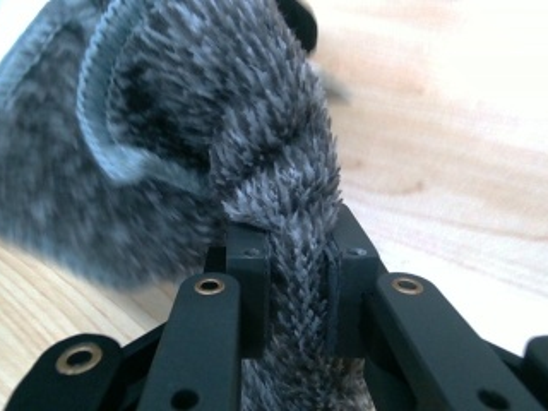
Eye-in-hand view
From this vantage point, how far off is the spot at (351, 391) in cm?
8.8 cm
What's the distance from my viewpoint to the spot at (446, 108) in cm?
21.0 cm
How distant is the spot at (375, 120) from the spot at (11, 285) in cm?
24.0 cm
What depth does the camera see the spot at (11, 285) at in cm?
21.9 cm
